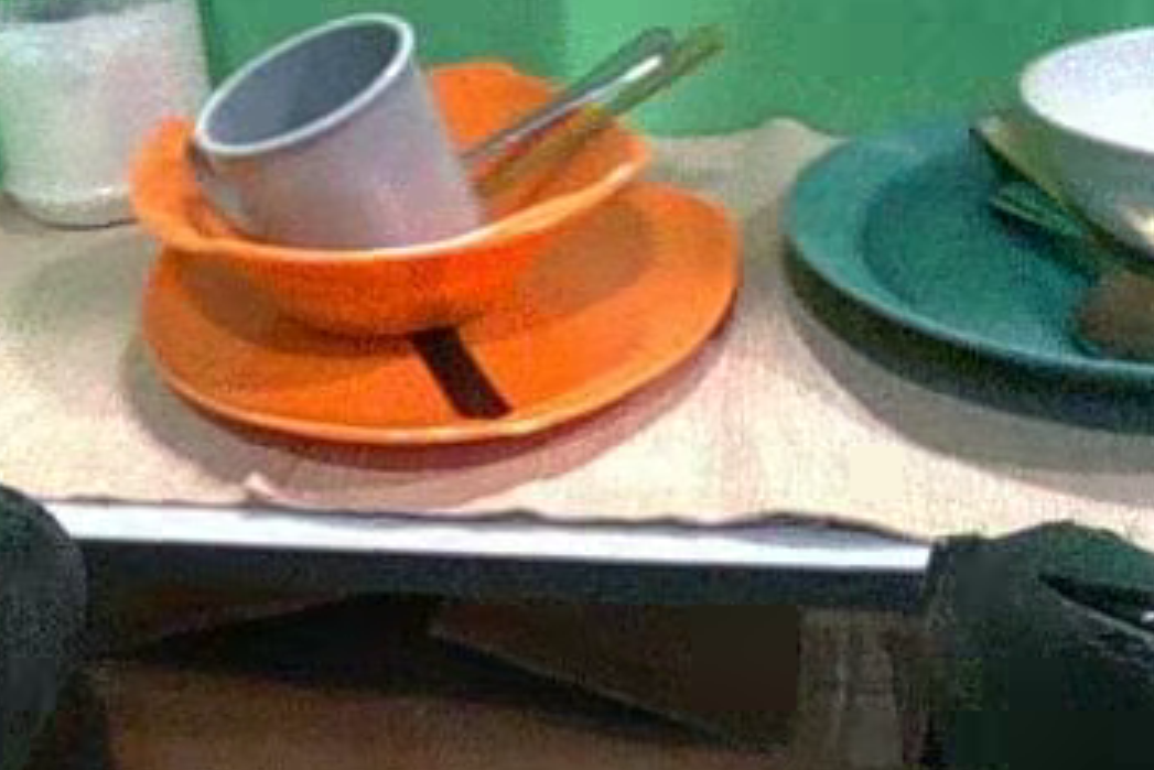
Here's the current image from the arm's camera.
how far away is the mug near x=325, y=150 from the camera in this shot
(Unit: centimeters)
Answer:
Maybe 42.4 centimeters.
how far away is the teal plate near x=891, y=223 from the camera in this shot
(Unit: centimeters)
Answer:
Maybe 49.6 centimeters.
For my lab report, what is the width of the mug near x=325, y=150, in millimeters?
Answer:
Looks like 81 millimeters.
